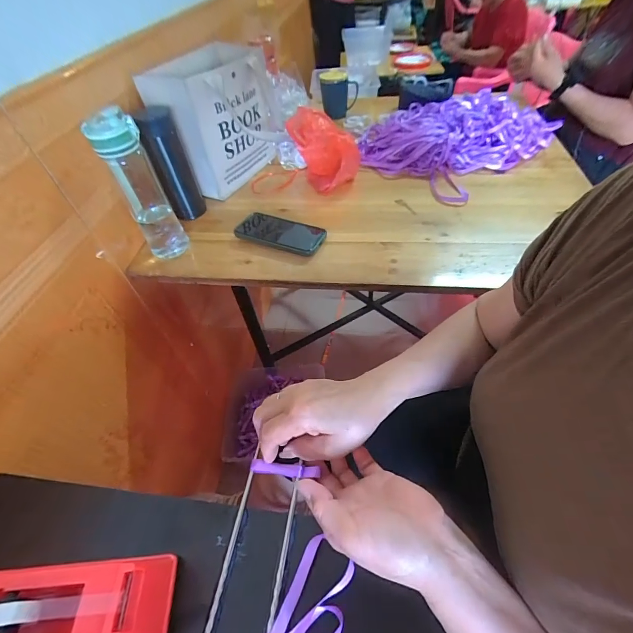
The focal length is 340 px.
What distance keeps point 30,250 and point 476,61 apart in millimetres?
2669

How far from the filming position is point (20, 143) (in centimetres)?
43.9

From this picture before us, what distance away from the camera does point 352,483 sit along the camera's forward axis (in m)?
0.334

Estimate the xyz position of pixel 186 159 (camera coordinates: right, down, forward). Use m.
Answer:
(-0.252, -0.307, 0.662)

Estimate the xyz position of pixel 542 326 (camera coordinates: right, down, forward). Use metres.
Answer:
(0.180, 0.007, 0.262)

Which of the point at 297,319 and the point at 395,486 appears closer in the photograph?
the point at 395,486

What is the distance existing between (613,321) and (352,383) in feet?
0.712

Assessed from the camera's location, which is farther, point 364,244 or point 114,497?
point 364,244

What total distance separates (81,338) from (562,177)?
97.1cm

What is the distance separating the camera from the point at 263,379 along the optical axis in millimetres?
1194

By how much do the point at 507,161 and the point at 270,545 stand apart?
840mm

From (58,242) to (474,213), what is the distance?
0.698 m

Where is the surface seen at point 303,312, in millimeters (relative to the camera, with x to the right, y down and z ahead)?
(-50, -21, 1431)

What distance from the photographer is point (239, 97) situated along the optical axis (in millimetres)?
677

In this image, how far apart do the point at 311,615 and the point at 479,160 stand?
837 mm

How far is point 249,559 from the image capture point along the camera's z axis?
303 mm

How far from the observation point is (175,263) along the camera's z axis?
2.032 feet

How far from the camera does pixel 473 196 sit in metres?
0.660

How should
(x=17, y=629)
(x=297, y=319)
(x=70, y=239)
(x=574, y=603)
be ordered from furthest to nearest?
(x=297, y=319) → (x=70, y=239) → (x=17, y=629) → (x=574, y=603)

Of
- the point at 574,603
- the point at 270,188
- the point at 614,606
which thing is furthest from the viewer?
the point at 270,188

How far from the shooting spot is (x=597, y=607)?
0.200m

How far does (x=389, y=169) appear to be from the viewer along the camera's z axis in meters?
0.755

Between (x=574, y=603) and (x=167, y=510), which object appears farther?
(x=167, y=510)
